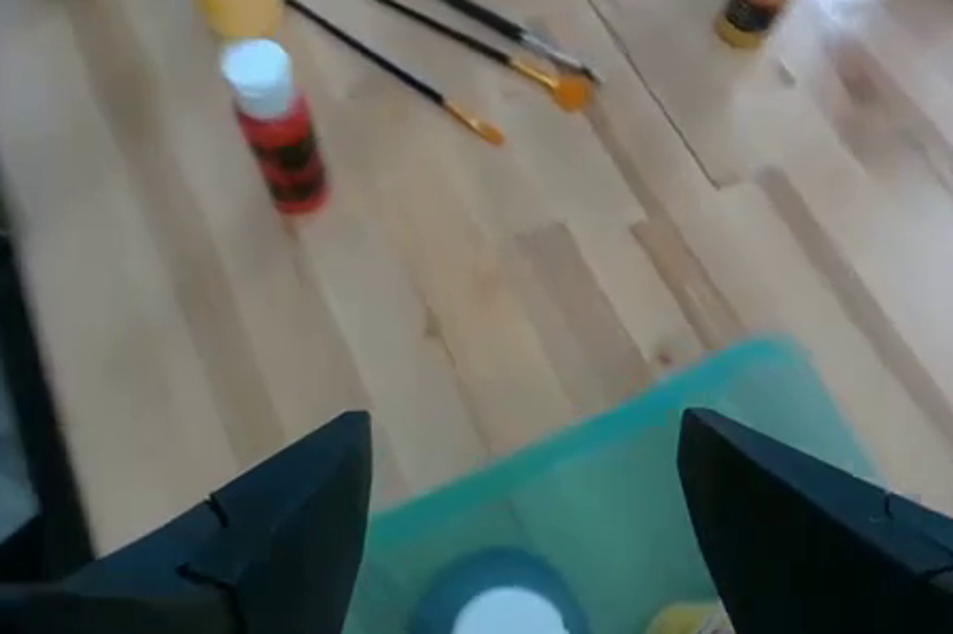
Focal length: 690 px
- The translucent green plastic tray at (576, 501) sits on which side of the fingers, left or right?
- Right
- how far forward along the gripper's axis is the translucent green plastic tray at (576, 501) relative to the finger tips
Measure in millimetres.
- About 182mm
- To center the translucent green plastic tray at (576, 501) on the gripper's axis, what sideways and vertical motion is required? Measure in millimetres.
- Right by 36mm, then down by 136mm
